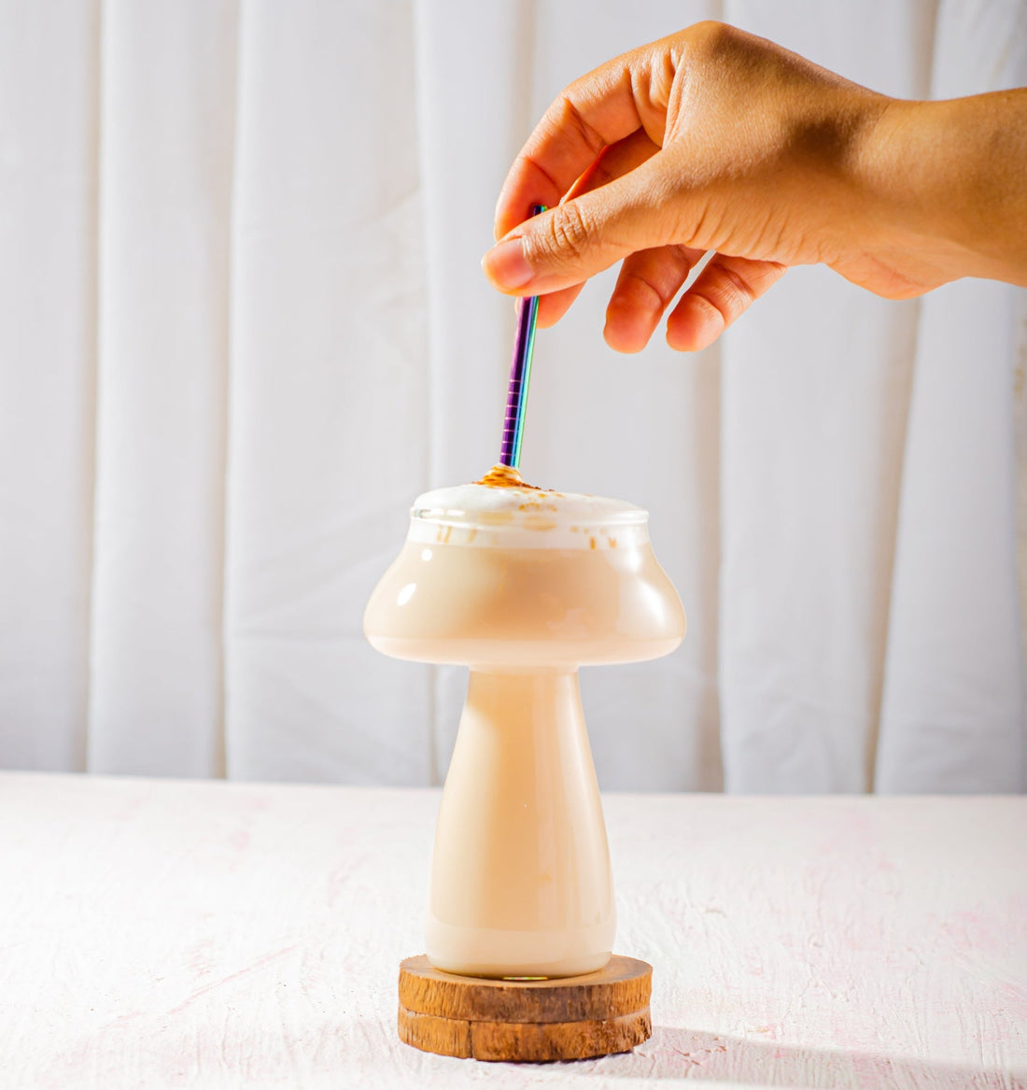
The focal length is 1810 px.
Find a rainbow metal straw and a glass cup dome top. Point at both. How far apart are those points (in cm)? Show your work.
Rainbow metal straw: pixel (518, 375), depth: about 57.8 cm
Glass cup dome top: pixel (525, 581), depth: about 53.1 cm
Difference in the image plane: about 6.5 cm
Depth difference = 57.8 - 53.1 = 4.7 cm
Total distance = sqrt(difference in the image plane^2 + depth difference^2) = sqrt(6.5^2 + 4.7^2) = 8.0 cm
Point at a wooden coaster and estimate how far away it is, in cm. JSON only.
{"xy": [525, 1012], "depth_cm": 54.1}
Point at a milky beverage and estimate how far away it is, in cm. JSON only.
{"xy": [521, 707], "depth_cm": 55.8}
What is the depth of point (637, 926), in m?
0.67
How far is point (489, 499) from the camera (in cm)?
54.1
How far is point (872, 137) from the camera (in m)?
0.55
